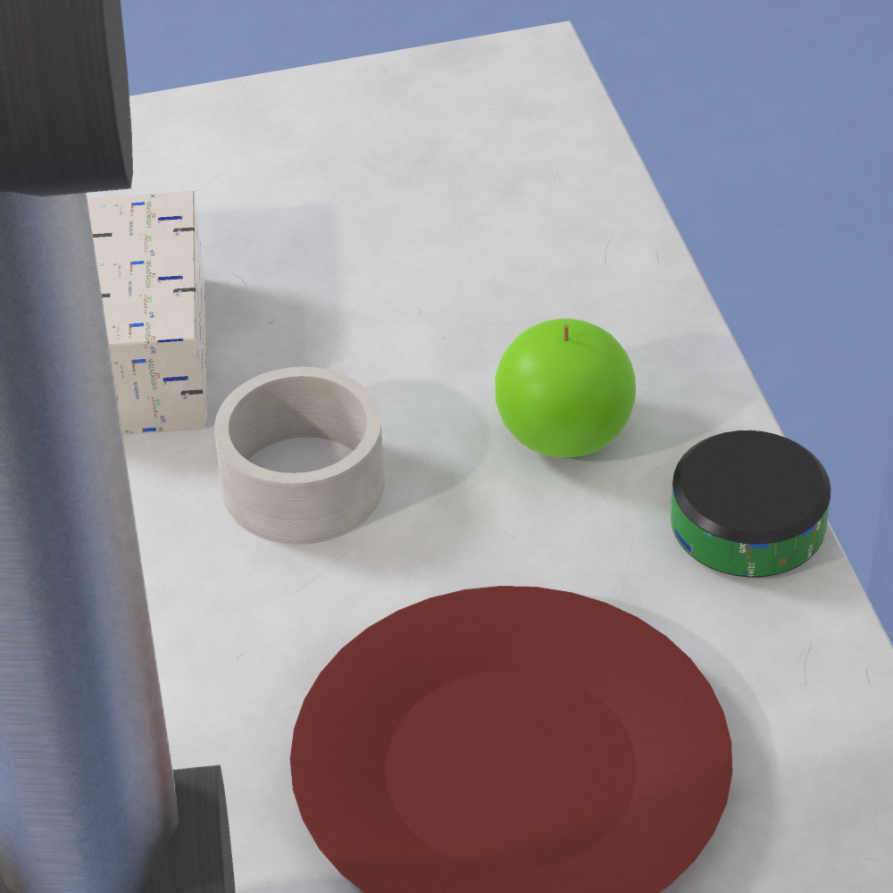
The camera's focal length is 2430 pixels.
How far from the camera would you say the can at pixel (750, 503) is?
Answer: ~1.30 m.
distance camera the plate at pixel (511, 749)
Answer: ~1.22 m.
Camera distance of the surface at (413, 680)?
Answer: ~1.25 m.
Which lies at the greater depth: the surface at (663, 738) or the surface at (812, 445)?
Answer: The surface at (812, 445).
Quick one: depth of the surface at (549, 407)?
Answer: ~1.32 m.
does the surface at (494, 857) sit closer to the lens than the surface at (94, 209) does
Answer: Yes.
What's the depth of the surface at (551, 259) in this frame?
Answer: ~1.49 m.
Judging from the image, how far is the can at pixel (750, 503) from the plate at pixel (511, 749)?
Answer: ~0.19 m.
